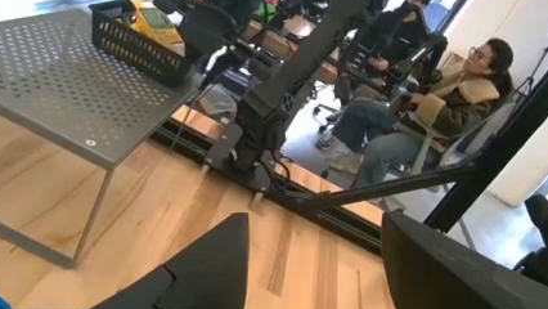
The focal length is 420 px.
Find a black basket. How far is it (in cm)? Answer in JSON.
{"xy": [164, 65], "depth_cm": 56.5}
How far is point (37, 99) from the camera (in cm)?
40.9
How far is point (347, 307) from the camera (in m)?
0.624
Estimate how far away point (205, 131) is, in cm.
81.7
